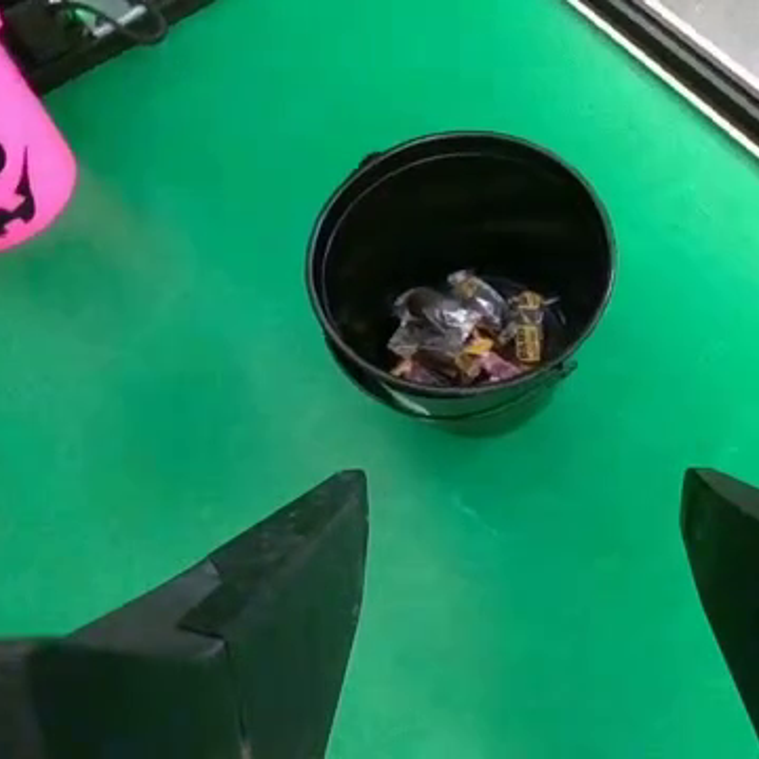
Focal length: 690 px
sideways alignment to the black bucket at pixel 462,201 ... 0.7 inches left
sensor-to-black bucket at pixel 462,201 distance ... 15.2 inches
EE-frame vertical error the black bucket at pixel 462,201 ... 0.5 inches up
